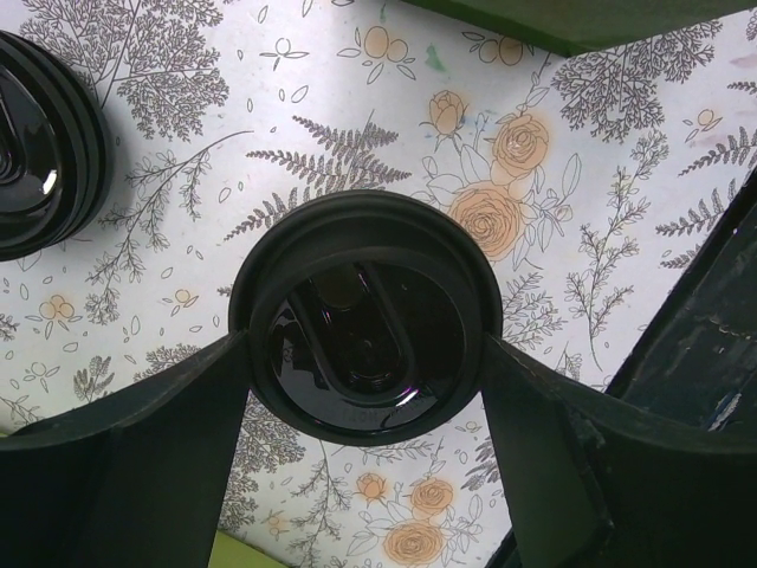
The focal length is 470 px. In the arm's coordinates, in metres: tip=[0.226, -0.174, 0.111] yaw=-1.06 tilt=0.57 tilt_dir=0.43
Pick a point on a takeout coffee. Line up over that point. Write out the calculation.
Takeout coffee: pixel (367, 314)
Where the gripper would land: (364, 344)
Error right in the image: about 0.001 m
Error up in the image: about 0.013 m
Image right, in the arm's axes = (cos(yaw), sin(yaw)) = (cos(-1.06), sin(-1.06)) = (0.489, -0.872)
Image up, in the arm's axes = (-sin(yaw), cos(yaw)) = (0.872, 0.489)
Move = error right * image right + error up * image up = 0.001 * (0.489, -0.872) + 0.013 * (0.872, 0.489) = (0.012, 0.005) m
Target = tip + move = (0.226, -0.174) + (0.012, 0.005) = (0.238, -0.169) m
Length of the move = sqrt(0.012^2 + 0.005^2) = 0.013 m
Lined up to begin with (within 0.02 m)? 0.013 < 0.02, so yes
